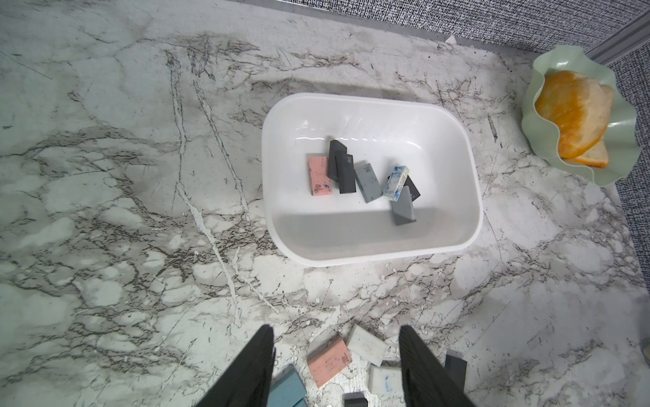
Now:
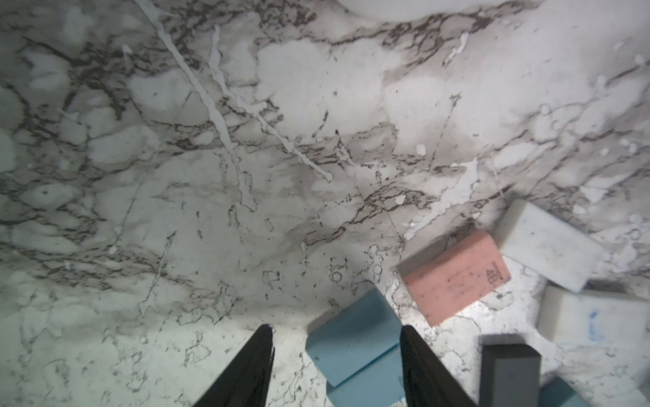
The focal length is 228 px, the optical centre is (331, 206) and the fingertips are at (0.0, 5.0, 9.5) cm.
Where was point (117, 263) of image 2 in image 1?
[157, 357]
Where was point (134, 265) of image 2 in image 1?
[167, 358]
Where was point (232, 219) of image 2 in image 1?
[227, 331]
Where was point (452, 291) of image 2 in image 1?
[327, 368]
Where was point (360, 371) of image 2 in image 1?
out of view
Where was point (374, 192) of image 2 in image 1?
[296, 319]
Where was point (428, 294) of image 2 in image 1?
[317, 370]
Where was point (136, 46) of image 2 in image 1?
[201, 252]
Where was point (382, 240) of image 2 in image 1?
[298, 342]
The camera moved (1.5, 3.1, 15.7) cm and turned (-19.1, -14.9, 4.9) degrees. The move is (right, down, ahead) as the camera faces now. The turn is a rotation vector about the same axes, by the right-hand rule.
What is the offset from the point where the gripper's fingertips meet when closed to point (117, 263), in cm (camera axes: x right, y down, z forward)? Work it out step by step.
Match in image 1: (157, 357)
Lens distortion: small
With the camera's turn undone = (157, 357) rotated by (19.1, 14.9, -4.9) degrees = (260, 261)
Shift in x = 260 - 117 = 143 px
Pixels from centre = 260 - 331 = -71 px
Depth = (focal length × move right - pixels from centre × move ahead) / shift = (228 × 1.5 - (-71) × 15.7) / 143 = (342 - (-1114.7)) / 143 = 1456.7 / 143 = 10.2 cm
Right of the camera ≈ -9.7 cm
Down from the camera ≈ 2.3 cm
From the fingertips = (right, down, depth) - fingertips = (-9.7, 2.3, 10.2) - (0.0, 5.0, 9.5) = (-9.7, -2.7, 0.7) cm
If I closed now, would that point be between the fingertips? no
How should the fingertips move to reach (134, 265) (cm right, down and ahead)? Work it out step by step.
Match in image 1: (167, 358)
Lens distortion: small
With the camera's turn undone = (167, 358) rotated by (19.1, 14.9, -4.9) degrees = (267, 262)
Shift in x = 267 - 134 = 133 px
Pixels from centre = 267 - 331 = -64 px
Depth = (focal length × move right - pixels from centre × move ahead) / shift = (228 × 1.5 - (-64) × 15.7) / 133 = (342 - (-1004.8)) / 133 = 1346.8 / 133 = 10.1 cm
Right of the camera ≈ -8.8 cm
Down from the camera ≈ 2.4 cm
From the fingertips = (right, down, depth) - fingertips = (-8.8, 2.4, 10.1) - (0.0, 5.0, 9.5) = (-8.8, -2.6, 0.6) cm
If I closed now, would that point be between the fingertips? no
